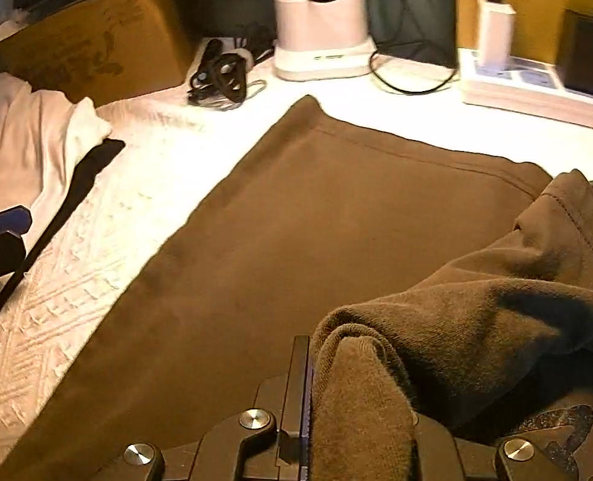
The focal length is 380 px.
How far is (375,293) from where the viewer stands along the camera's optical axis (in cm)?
17.6

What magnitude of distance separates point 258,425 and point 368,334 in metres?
0.043

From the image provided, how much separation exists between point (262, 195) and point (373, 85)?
0.546ft

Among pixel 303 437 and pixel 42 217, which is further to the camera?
pixel 42 217

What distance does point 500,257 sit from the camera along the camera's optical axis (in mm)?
138

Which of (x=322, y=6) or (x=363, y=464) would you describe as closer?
(x=363, y=464)

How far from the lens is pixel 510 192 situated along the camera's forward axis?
201 mm

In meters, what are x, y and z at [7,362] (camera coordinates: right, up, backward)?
(-0.196, -0.079, -0.189)

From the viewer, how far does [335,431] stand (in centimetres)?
7.7

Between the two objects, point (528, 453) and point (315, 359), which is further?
point (315, 359)

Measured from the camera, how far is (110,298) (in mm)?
209

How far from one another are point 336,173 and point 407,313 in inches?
5.52

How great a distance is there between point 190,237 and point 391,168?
132 millimetres

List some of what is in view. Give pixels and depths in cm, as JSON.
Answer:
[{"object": "dark olive-brown garment", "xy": [305, 239], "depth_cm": 20.2}, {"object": "white textured cover", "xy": [96, 239], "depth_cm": 24.2}]

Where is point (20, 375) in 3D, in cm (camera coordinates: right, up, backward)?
(-17.7, -8.4, -18.2)

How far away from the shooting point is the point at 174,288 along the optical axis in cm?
20.0

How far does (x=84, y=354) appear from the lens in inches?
7.25

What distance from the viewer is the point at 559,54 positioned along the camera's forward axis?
0.248m
